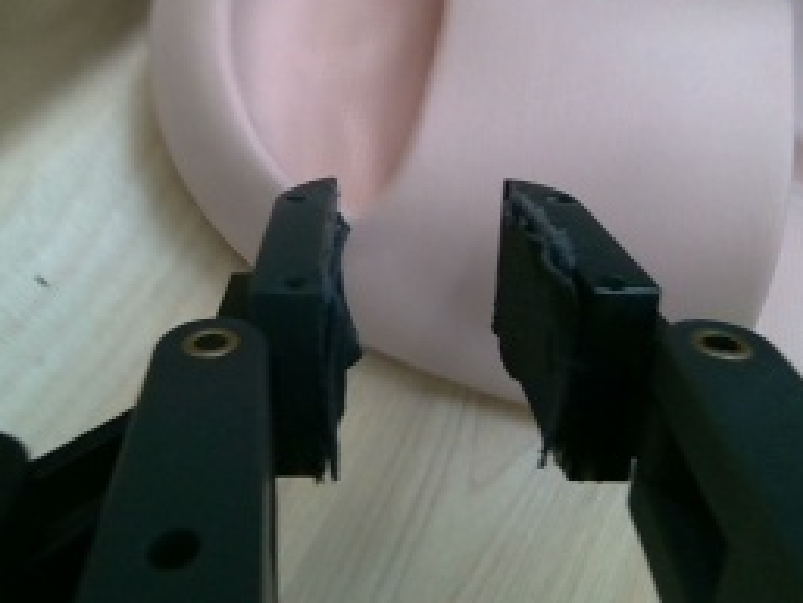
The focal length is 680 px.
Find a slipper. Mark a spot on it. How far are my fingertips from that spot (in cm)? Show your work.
Where the fingertips would meet: at (414, 266), depth ≈ 11.2 cm
Slipper: at (448, 51), depth ≈ 13.5 cm
Forward = object depth − fingertip depth = 13.5 − 11.2 = 2.3 cm
Right of the fingertips ≈ 0.9 cm
Down from the fingertips ≈ -4.2 cm
Total distance = √(forward² + right² + down²) = √(2.3² + 0.9² + (-4.2)²) = 4.9 cm
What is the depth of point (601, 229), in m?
0.09
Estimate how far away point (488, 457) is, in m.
0.17
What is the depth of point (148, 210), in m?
0.16
